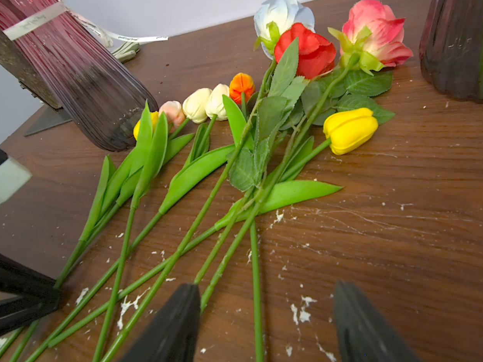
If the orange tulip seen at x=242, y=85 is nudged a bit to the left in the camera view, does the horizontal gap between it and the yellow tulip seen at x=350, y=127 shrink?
No
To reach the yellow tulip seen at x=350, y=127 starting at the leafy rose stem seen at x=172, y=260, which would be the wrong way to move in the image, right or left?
Left
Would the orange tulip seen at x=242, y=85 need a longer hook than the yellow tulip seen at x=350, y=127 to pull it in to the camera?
Yes
